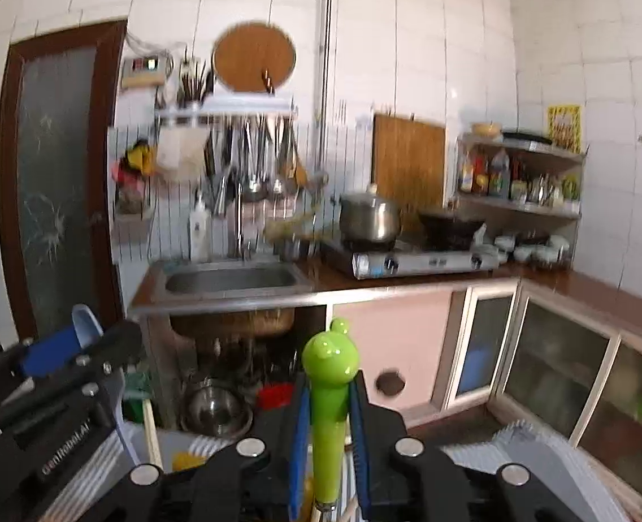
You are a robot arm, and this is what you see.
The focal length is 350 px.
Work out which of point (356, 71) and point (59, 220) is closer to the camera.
Point (59, 220) is closer.
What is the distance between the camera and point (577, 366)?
The camera is 1.07 m from point (577, 366).
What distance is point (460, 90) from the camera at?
Its depth is about 1.71 m.
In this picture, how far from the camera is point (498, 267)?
1.49 m, roughly.
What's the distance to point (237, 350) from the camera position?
Close to 1.40 m.
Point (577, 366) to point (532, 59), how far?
Best guess: 1.85 m.
